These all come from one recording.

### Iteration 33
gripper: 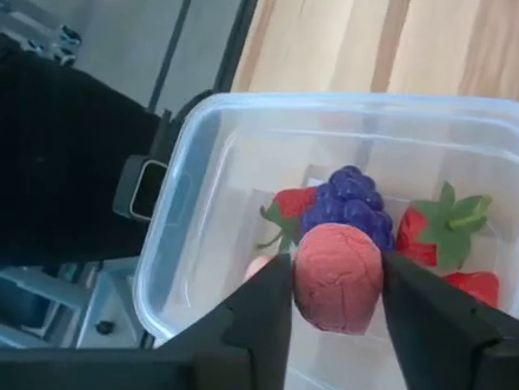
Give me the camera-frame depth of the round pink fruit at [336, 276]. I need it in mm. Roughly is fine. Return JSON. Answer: {"result_mm": 93}
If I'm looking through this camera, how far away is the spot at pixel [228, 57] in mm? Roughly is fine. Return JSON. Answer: {"result_mm": 332}
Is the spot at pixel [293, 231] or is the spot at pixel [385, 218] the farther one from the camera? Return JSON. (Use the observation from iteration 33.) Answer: {"result": "spot at pixel [293, 231]"}

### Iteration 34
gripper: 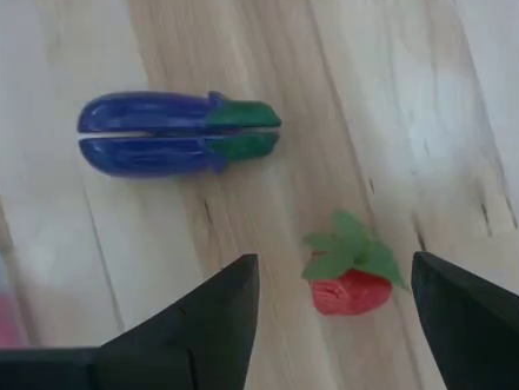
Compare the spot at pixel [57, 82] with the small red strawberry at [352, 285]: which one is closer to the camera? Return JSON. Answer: {"result": "small red strawberry at [352, 285]"}
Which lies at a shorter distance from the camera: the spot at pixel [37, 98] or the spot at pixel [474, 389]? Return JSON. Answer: {"result": "spot at pixel [474, 389]"}
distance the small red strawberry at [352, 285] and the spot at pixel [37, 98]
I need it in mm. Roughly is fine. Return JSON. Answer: {"result_mm": 165}
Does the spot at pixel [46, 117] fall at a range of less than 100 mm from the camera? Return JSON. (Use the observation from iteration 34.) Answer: {"result": false}
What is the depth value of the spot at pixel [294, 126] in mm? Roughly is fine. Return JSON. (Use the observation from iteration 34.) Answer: {"result_mm": 159}

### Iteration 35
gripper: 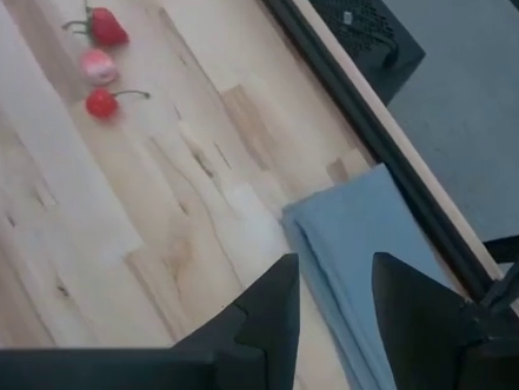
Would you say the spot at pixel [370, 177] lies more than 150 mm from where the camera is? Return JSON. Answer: {"result": true}
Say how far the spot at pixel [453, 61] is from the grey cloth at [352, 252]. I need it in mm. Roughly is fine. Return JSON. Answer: {"result_mm": 1388}
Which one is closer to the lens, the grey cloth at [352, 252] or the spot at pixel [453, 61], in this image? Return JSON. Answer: {"result": "grey cloth at [352, 252]"}
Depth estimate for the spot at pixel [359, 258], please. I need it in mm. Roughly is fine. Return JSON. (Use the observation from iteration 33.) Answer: {"result_mm": 95}

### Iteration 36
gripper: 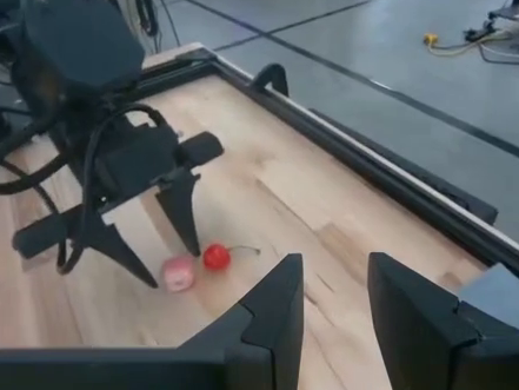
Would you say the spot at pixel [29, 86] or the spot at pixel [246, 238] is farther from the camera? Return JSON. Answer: {"result": "spot at pixel [246, 238]"}
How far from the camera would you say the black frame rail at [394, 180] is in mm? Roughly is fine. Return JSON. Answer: {"result_mm": 409}
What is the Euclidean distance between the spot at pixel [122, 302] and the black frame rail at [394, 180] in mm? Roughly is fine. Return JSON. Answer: {"result_mm": 300}
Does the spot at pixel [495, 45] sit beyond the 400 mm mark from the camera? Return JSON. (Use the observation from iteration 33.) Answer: {"result": false}
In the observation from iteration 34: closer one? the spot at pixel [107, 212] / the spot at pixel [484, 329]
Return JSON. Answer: {"result": "spot at pixel [484, 329]"}
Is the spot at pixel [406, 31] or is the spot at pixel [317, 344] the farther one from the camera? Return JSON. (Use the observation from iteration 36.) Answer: {"result": "spot at pixel [406, 31]"}
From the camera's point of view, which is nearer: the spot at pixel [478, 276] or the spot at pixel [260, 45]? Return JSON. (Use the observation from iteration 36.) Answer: {"result": "spot at pixel [478, 276]"}
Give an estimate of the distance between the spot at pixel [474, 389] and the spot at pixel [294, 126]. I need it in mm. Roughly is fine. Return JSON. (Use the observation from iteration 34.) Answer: {"result_mm": 115}
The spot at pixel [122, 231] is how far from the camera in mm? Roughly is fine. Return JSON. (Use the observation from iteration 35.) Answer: {"result_mm": 349}
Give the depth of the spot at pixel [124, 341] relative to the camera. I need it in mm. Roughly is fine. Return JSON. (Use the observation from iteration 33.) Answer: {"result_mm": 1647}
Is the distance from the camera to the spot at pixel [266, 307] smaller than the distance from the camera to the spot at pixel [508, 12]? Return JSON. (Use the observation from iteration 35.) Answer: {"result": true}
